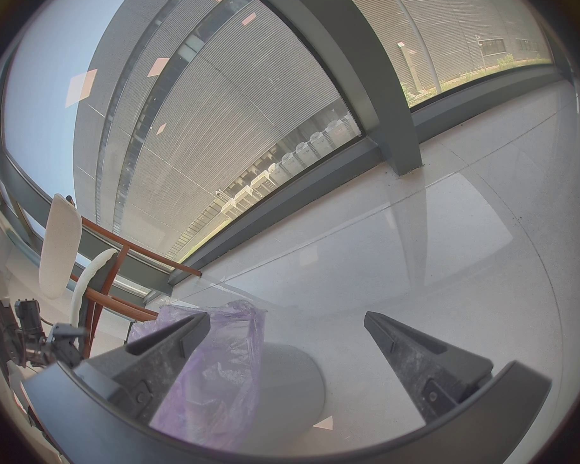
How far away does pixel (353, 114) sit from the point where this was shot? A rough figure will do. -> 34 cm
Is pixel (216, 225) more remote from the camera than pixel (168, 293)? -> nope
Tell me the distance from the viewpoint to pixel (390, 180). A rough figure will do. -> 33 cm
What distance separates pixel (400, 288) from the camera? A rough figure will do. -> 23 cm
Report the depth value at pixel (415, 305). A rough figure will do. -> 20 cm
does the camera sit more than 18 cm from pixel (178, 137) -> yep
